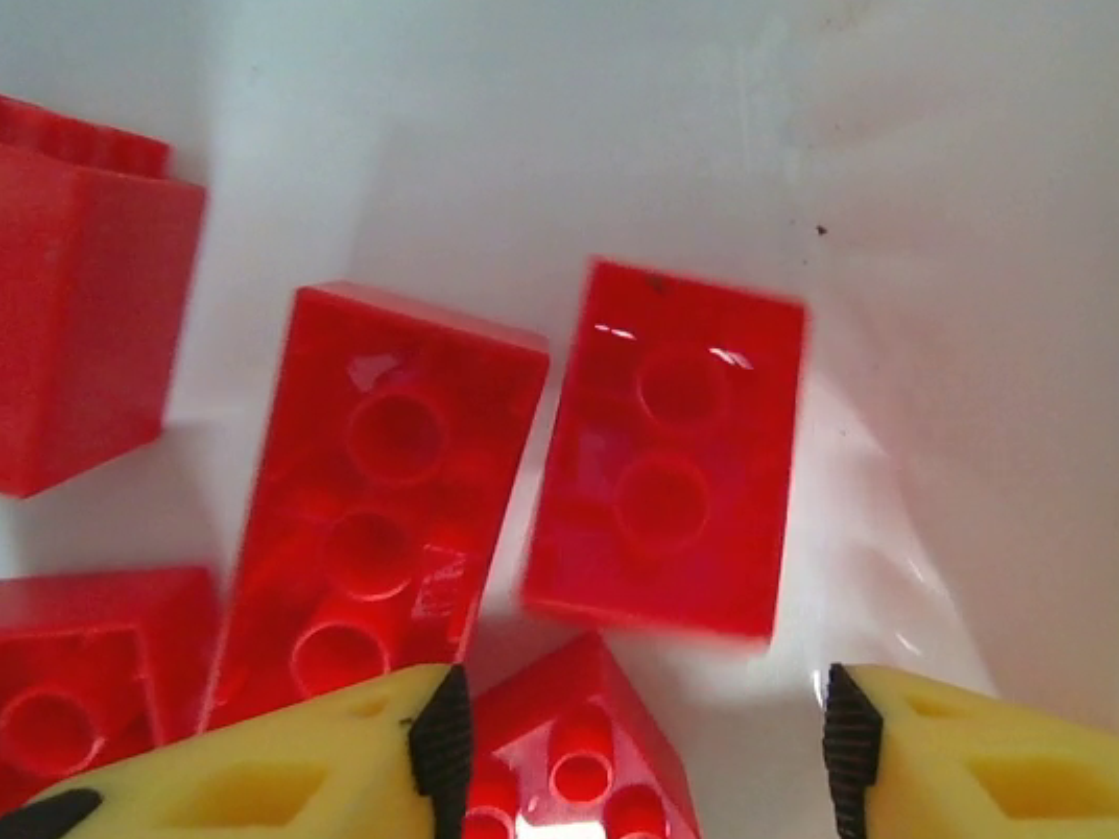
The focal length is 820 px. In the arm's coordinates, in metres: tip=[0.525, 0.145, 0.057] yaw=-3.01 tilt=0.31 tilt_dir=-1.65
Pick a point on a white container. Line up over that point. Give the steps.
White container: at (604, 74)
Where the gripper would land: (631, 581)
Gap right in the image ≈ -0.005 m
Gap up in the image ≈ 0.077 m
Image right, in the arm's axes = (cos(yaw), sin(yaw)) = (cos(-3.01), sin(-3.01)) = (-0.991, -0.131)
Image up, in the arm's axes = (-sin(yaw), cos(yaw)) = (0.131, -0.991)
Move = gap right × image right + gap up × image up = -0.005 × (-0.991, -0.131) + 0.077 × (0.131, -0.991) = (0.015, -0.076) m
Target = tip + move = (0.525, 0.145) + (0.015, -0.076) = (0.540, 0.069) m
Length of the move = √(0.015² + (-0.076)²) = 0.077 m
Already lined up (within 0.02 m)? 0.077 ≥ 0.02, so no
